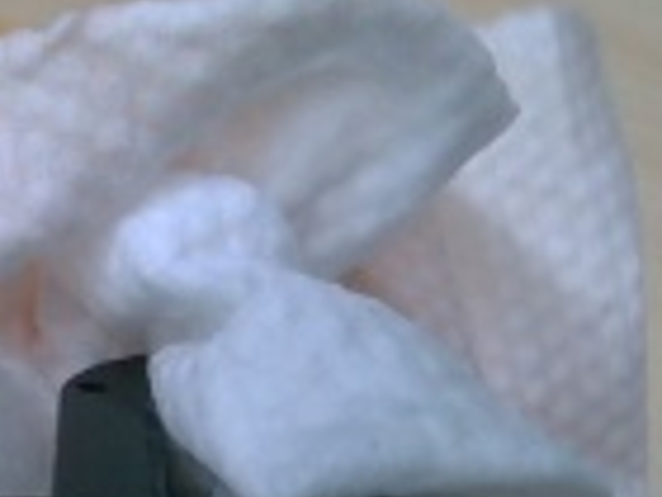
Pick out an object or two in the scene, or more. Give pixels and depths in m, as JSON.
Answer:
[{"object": "crumpled white tissue", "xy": [271, 300], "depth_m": 0.091}]

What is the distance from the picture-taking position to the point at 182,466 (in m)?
0.087

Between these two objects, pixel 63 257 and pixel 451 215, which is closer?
pixel 63 257

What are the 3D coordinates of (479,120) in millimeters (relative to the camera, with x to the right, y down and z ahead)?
(13, -12, 107)

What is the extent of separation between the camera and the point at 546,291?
0.392 ft

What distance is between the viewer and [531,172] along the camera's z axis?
12.0cm

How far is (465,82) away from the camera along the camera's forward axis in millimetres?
105

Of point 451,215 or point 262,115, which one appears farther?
point 451,215

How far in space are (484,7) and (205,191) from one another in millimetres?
203

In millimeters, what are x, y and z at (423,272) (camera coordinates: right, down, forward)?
(10, 3, 120)

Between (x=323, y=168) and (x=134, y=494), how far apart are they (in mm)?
41

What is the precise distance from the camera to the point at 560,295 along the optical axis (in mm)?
120

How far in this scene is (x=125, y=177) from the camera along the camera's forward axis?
97 millimetres

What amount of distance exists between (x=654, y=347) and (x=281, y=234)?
132 mm

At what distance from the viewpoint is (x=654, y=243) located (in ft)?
0.754

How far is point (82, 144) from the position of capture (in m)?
0.095
